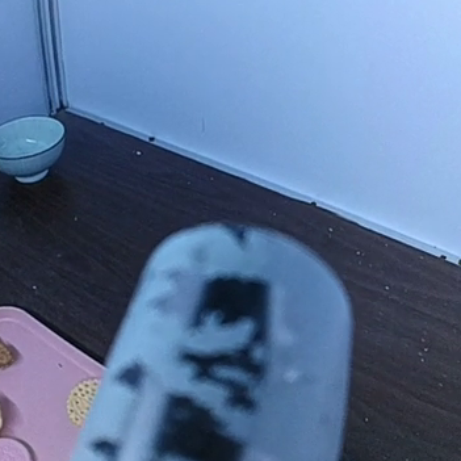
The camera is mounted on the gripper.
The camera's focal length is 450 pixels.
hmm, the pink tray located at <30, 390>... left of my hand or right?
Left
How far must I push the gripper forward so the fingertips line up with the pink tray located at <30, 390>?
About 16.5 centimetres
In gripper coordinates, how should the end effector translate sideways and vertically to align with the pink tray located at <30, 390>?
Left by 16.2 centimetres / down by 19.3 centimetres
